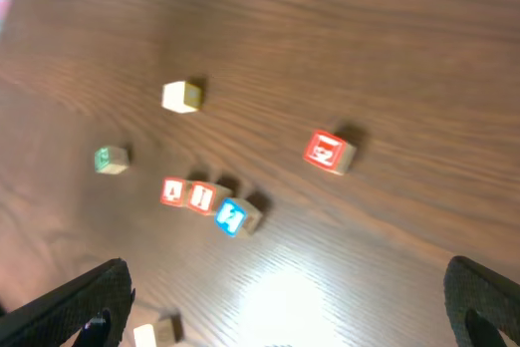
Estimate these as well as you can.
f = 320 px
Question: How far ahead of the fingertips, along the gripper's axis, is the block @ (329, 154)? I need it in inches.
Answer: Something like 7.6 inches.

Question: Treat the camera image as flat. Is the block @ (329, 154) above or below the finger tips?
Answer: In the camera image, the block @ (329, 154) is above the finger tips.

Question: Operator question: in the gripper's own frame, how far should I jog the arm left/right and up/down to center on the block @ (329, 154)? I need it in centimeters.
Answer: Go 3.9 centimeters right and 3.8 centimeters down.

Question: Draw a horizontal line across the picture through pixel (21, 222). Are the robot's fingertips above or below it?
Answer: The robot's fingertips appear below pixel (21, 222) in the picture.

